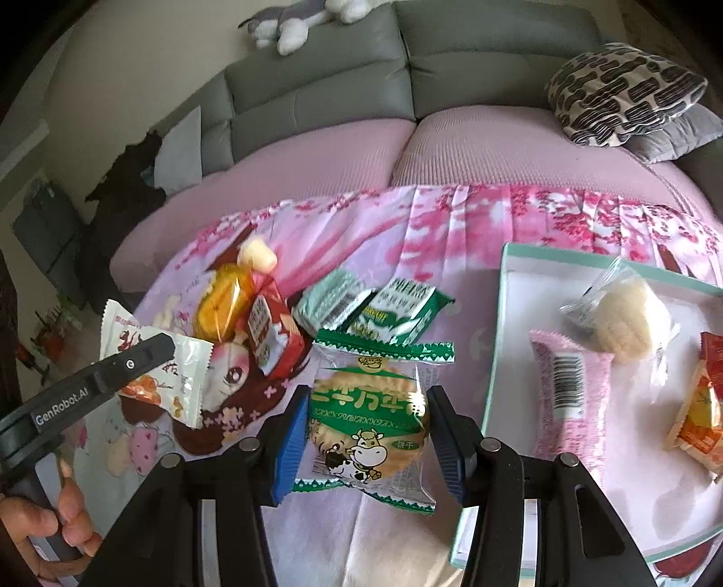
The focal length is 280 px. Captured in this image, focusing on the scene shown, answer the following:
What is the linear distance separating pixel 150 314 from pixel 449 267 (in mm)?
436

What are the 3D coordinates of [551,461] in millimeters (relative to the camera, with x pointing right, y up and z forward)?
(61, -47, 67)

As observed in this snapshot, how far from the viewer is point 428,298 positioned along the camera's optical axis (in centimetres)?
20.2

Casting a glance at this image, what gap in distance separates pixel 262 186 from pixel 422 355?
1.997 ft

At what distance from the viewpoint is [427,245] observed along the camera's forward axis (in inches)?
10.57

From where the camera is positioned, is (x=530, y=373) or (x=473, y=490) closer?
(x=473, y=490)

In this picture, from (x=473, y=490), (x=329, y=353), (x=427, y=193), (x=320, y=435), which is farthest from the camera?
(x=427, y=193)

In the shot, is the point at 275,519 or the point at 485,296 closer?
the point at 275,519

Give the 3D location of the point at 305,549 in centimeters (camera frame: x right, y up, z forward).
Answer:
(-4.0, -15.2, 13.3)

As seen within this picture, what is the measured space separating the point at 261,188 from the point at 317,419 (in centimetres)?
60.6

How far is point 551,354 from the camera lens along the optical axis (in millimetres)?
137

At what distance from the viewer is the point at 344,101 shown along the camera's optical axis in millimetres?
725

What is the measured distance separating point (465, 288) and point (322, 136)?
0.738m

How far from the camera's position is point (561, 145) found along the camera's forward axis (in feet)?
1.090

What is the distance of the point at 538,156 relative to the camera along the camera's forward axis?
13.14 inches

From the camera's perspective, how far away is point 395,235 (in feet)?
0.954

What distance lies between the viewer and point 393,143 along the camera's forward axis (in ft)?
1.941

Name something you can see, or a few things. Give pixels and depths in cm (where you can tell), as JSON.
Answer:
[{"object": "plush toy", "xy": [298, 22]}, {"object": "patterned cushion", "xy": [623, 90]}, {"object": "round biscuit pack", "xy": [368, 420], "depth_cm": 10.3}]
